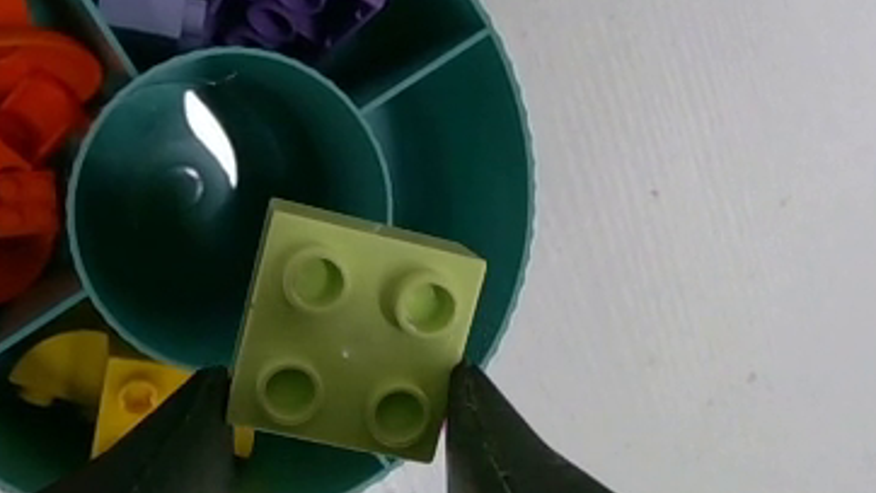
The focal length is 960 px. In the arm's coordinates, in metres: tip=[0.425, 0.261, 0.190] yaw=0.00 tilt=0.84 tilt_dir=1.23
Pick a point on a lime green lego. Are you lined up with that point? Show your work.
Lime green lego: pixel (361, 308)
Spot straight below the gripper: (341, 388)
Offset right in the picture ~ -0.001 m
Offset up in the picture ~ 0.014 m
Picture right, in the arm's axes = (cos(yaw), sin(yaw)) = (cos(0.00), sin(0.00)) = (1.000, 0.000)
Picture up, in the arm's axes = (-sin(yaw), cos(yaw)) = (0.000, 1.000)
Move = offset right * picture right + offset up * picture up = -0.001 * (1.000, 0.000) + 0.014 * (0.000, 1.000) = (-0.001, 0.014) m
Target = tip + move = (0.425, 0.261) + (-0.001, 0.014) = (0.424, 0.275) m
Length of the move = sqrt((-0.001)**2 + 0.014**2) = 0.014 m
Lined up (within 0.02 m)? 0.014 < 0.02, so yes
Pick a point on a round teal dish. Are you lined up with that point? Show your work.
Round teal dish: pixel (405, 131)
Spot straight below the gripper: (341, 388)
Offset right in the picture ~ 0.056 m
Offset up in the picture ~ 0.045 m
Picture right, in the arm's axes = (cos(yaw), sin(yaw)) = (cos(0.00), sin(0.00)) = (1.000, 0.000)
Picture up, in the arm's axes = (-sin(yaw), cos(yaw)) = (0.000, 1.000)
Move = offset right * picture right + offset up * picture up = 0.056 * (1.000, 0.000) + 0.045 * (0.000, 1.000) = (0.056, 0.045) m
Target = tip + move = (0.425, 0.261) + (0.056, 0.045) = (0.481, 0.306) m
Length of the move = sqrt(0.056**2 + 0.045**2) = 0.072 m
Lined up (within 0.02 m)? 0.072 >= 0.02, so no
